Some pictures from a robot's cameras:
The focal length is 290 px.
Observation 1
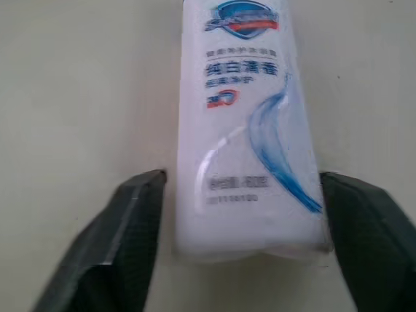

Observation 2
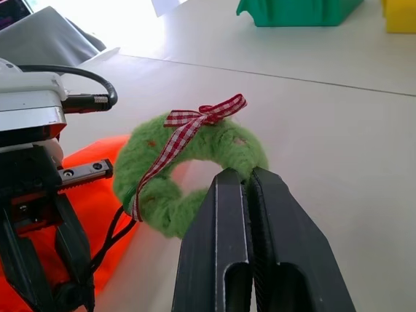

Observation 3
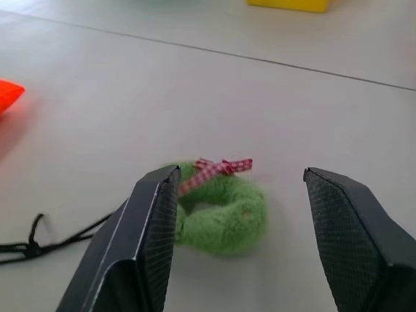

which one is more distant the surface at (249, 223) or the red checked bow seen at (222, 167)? the red checked bow seen at (222, 167)
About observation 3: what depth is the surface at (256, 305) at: 11.2 centimetres
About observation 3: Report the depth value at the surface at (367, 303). 6.1 centimetres
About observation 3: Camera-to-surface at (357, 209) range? 6.7 centimetres
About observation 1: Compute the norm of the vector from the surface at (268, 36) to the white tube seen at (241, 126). 3.9 centimetres
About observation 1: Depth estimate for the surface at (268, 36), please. 10.3 centimetres
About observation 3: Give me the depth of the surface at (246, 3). 37.1 centimetres
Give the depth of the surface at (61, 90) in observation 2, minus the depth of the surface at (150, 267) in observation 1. 7.9 centimetres
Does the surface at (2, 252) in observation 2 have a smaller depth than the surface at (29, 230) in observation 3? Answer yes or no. yes
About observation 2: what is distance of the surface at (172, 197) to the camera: 11.1 centimetres
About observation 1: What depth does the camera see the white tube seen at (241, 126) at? 8.7 centimetres
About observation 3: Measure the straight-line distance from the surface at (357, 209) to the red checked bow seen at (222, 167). 9.3 centimetres
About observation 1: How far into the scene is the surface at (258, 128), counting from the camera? 8.7 centimetres
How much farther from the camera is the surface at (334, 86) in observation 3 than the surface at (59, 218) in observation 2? 6.6 centimetres
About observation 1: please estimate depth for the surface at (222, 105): 9.0 centimetres
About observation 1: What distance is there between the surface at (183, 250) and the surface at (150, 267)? 1.1 centimetres
